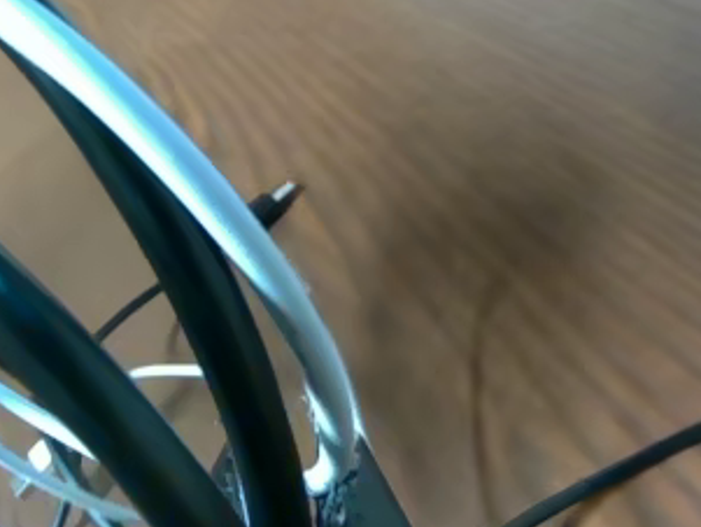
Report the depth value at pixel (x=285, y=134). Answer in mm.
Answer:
393 millimetres
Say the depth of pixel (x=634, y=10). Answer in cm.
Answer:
34 centimetres
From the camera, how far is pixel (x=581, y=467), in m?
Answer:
0.23 metres
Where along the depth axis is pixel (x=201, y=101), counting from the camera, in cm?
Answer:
45 centimetres
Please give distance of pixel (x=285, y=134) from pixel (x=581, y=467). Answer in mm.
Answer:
229 millimetres
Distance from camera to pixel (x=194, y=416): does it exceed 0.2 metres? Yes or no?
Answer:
yes
